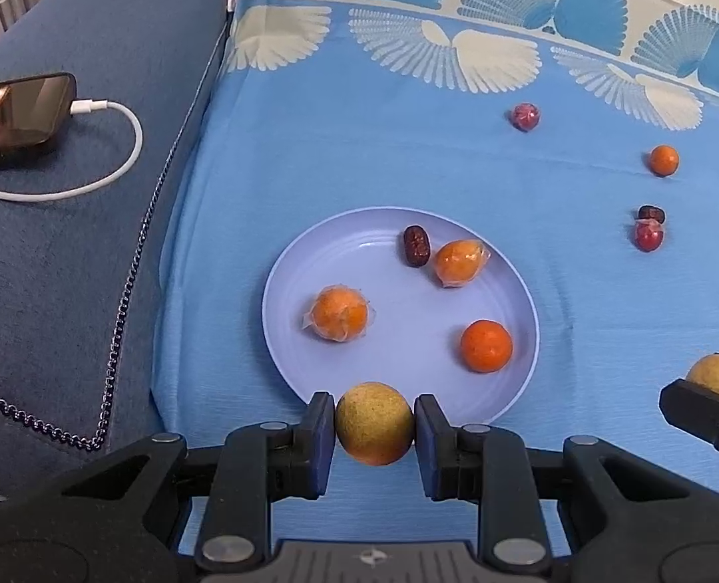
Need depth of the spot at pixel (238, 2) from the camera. 0.545 m
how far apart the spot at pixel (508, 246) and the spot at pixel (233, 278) 0.234 m
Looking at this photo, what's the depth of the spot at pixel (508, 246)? 0.419 m
